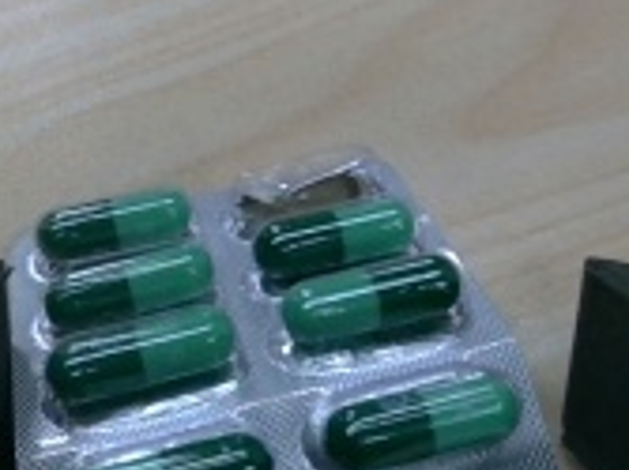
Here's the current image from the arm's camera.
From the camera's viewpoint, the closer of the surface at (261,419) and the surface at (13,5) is the surface at (261,419).
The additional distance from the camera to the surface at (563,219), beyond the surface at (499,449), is 4.3 centimeters.
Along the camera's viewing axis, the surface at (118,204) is 9.4 centimeters out.
